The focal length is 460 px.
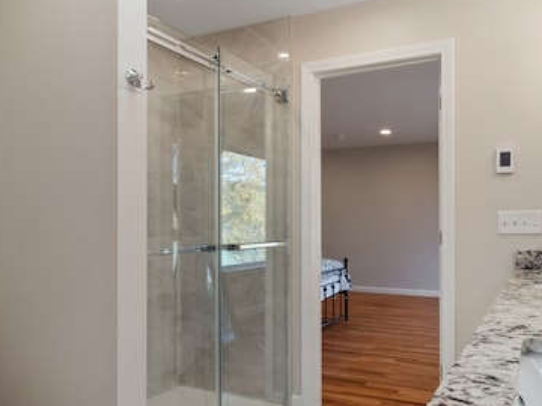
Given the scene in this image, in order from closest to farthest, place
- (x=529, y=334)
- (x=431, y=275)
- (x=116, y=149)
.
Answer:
(x=529, y=334), (x=116, y=149), (x=431, y=275)

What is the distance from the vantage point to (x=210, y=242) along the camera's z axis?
2.59m

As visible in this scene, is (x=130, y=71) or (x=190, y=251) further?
(x=190, y=251)

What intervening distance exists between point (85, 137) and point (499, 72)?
198 centimetres

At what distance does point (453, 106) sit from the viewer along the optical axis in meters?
2.43

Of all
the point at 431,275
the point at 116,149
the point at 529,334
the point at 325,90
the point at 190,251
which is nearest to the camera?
the point at 529,334

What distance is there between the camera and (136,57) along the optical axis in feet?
5.93

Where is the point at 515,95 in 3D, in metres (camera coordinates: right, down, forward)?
(1.26, -0.55, 2.29)

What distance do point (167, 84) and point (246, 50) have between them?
83 cm

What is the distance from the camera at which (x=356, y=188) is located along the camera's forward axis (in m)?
7.81

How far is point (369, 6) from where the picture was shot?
2.73 metres

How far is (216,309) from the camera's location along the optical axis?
8.56ft

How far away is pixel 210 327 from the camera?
2.61m

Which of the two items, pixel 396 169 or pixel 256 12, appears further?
pixel 396 169

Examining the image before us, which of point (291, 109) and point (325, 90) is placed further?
point (325, 90)

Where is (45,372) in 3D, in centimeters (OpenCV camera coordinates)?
(-86, 66, 187)

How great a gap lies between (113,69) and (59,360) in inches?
43.2

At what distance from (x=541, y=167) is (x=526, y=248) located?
1.37ft

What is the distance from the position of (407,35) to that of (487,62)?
0.48 meters

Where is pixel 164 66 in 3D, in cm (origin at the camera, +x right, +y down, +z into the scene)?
(-51, -67, 246)

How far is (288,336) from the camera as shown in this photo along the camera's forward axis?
2883 mm

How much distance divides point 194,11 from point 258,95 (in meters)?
0.64

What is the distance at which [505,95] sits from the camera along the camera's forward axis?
7.58 feet
